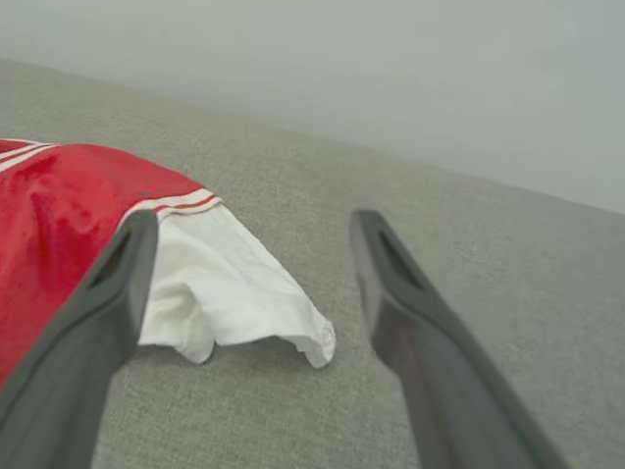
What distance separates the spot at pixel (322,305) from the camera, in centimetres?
Around 26.1 centimetres
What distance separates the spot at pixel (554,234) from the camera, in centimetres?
Around 37.6 centimetres
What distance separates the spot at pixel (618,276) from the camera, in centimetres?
Around 35.2 centimetres
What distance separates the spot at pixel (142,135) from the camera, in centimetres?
Around 35.2 centimetres
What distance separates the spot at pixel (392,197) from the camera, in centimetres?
Around 36.2 centimetres
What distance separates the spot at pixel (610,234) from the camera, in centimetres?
Around 39.9 centimetres
